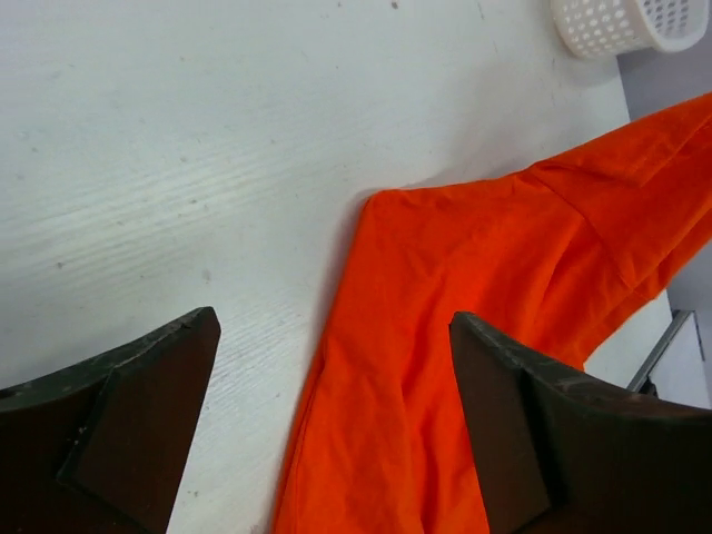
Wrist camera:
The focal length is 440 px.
Which way is the orange cloth near x=552, y=249 from the gripper, left or right? Right for the orange cloth near x=552, y=249.
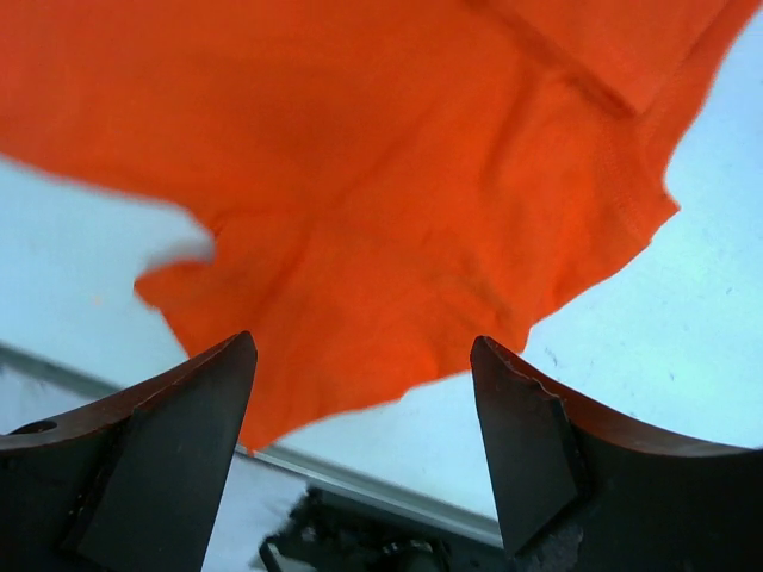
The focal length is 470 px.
Which way is the orange cloth near x=414, y=173 from the gripper, left or right? Right for the orange cloth near x=414, y=173.
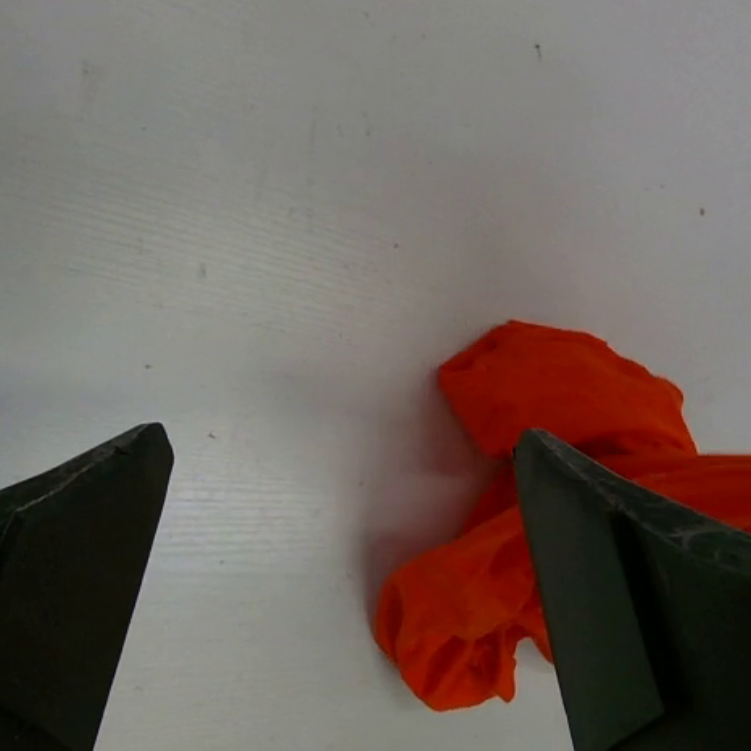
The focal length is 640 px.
Which way is the orange cloth near x=458, y=606 from the gripper, left or right? Right for the orange cloth near x=458, y=606.
